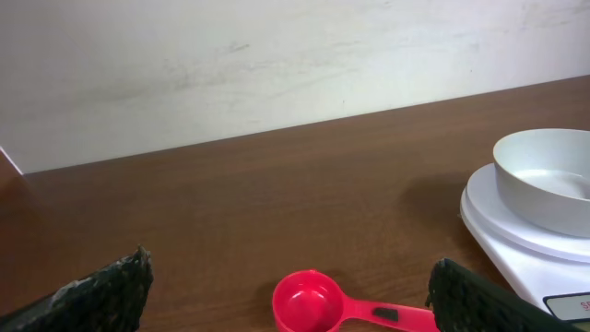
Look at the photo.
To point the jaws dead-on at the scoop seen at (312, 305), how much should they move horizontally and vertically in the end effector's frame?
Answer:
right 1.5 centimeters, down 15.0 centimeters
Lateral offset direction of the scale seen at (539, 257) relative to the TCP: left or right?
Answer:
right
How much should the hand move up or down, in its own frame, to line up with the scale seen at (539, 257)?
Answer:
down 10.3 centimeters
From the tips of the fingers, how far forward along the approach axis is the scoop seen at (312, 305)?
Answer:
10.9 centimeters
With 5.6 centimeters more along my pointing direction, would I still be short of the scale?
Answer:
yes
